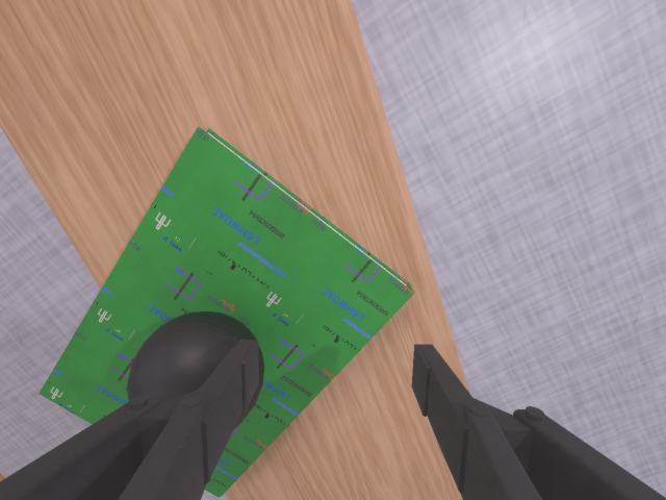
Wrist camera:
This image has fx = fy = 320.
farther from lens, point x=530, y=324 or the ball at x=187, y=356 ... Point x=530, y=324
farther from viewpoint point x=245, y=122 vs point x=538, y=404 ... Point x=538, y=404
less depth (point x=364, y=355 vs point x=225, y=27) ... Point x=225, y=27
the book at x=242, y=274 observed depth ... 19.0 cm
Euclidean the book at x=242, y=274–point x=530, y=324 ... 18.5 cm
